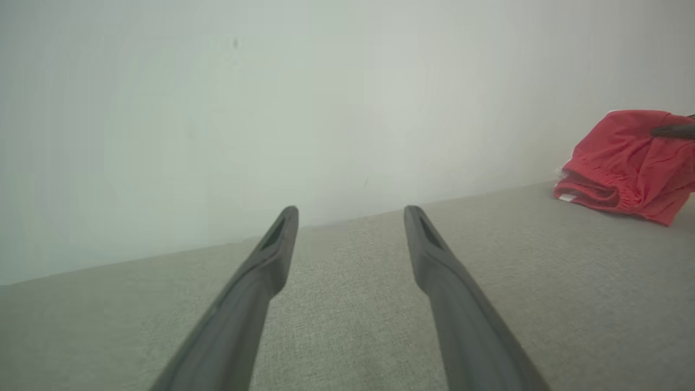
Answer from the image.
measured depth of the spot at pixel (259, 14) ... 15.2 inches
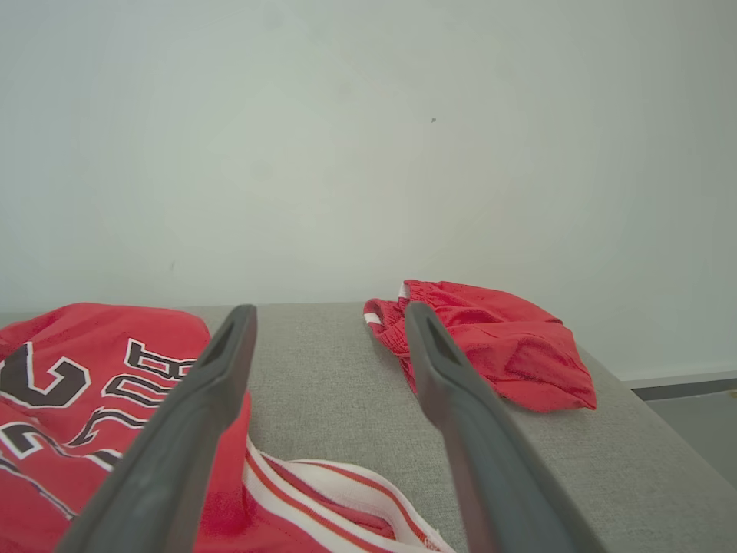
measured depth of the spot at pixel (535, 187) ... 22.8 inches
